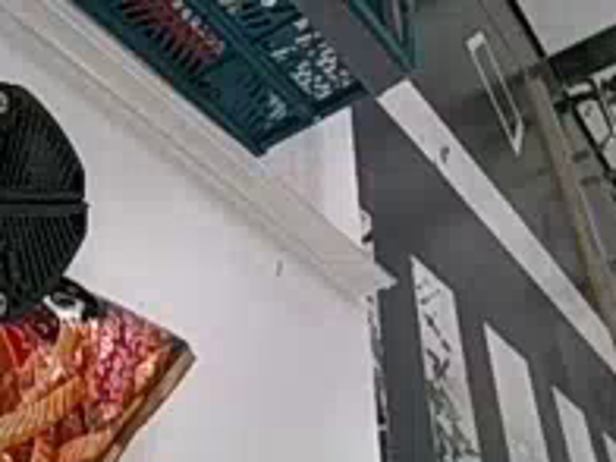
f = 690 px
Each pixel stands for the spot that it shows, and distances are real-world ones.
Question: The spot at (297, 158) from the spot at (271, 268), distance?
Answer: 16.2 centimetres

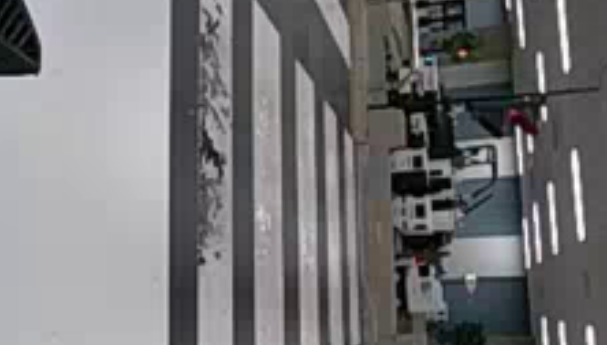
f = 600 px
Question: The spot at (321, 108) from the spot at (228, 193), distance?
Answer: 238.4 centimetres

